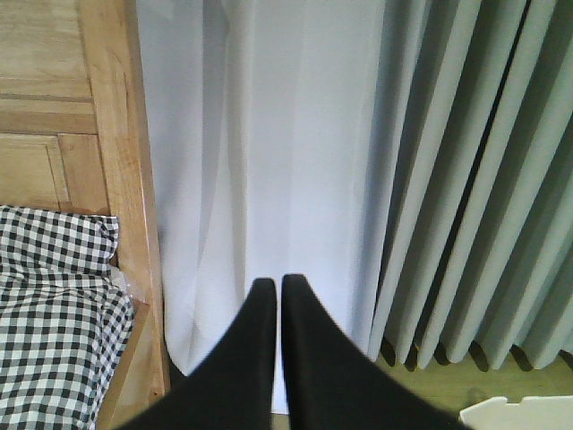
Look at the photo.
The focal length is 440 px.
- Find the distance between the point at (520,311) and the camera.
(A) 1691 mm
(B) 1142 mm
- (B) 1142 mm
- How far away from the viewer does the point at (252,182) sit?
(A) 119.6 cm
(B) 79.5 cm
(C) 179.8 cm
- (B) 79.5 cm
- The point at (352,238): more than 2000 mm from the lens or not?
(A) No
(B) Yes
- (A) No
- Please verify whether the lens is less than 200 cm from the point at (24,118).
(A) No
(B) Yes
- (B) Yes
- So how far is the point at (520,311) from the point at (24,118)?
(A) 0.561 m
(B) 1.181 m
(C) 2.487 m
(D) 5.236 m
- (B) 1.181 m
